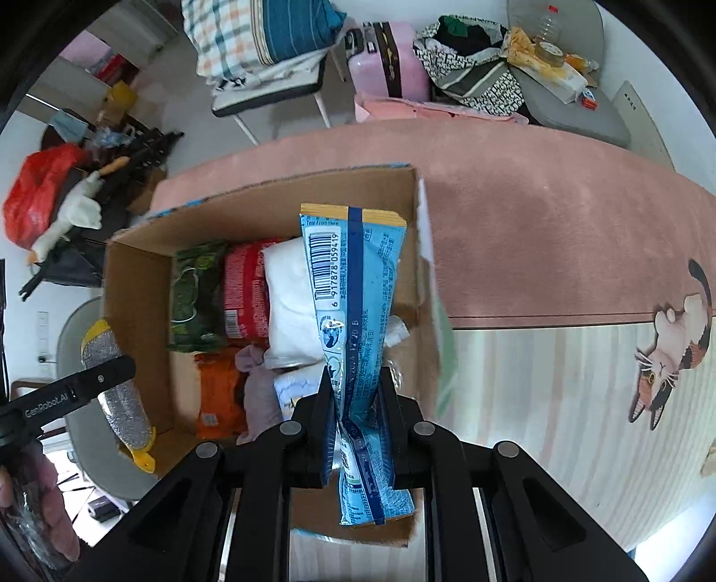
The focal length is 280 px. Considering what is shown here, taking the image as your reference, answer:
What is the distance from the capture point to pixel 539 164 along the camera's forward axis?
0.231 m

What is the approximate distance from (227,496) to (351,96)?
142.5cm

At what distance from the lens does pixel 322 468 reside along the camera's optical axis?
6.3cm

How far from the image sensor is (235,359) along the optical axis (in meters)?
0.254

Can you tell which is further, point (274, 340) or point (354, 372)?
point (274, 340)

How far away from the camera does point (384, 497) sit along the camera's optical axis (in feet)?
0.280

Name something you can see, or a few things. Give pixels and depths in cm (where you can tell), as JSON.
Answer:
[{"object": "pink rug", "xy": [537, 233], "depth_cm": 23.1}, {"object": "orange packet", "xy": [219, 394], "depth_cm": 23.8}, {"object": "blue sachet", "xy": [353, 313], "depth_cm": 8.7}, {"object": "pink suitcase", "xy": [384, 58]}, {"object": "pale striped mat", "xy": [537, 403], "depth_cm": 22.1}, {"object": "mauve cloth", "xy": [259, 394], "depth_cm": 23.6}]

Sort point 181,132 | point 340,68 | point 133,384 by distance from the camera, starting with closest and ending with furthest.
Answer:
point 133,384
point 340,68
point 181,132

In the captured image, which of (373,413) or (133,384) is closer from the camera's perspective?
(373,413)

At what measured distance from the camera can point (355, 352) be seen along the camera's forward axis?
9.3 centimetres

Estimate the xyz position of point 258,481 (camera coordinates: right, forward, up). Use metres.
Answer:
(-0.022, 0.052, -0.041)

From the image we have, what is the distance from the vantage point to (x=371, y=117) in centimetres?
65.3

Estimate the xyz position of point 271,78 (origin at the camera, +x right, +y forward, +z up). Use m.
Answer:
(-0.261, 0.623, 0.710)

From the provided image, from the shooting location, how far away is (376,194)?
191 millimetres

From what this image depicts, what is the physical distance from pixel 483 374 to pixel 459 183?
0.627 feet

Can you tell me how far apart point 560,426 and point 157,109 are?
290.9 centimetres

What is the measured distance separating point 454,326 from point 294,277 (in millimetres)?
150

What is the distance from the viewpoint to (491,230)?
24.2 centimetres
